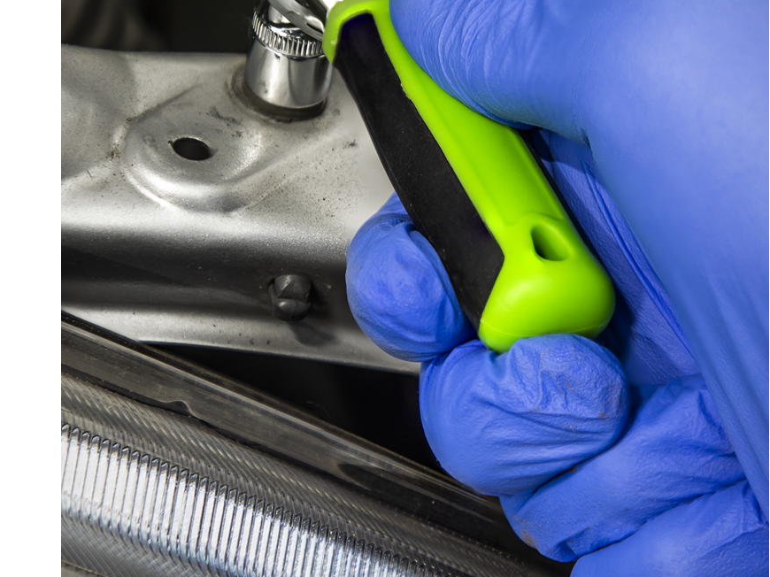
From the camera, how far is the blue nitrile glove?
[1] 13 centimeters [2] 25 centimeters [3] 51 centimeters [4] 6 centimeters
2
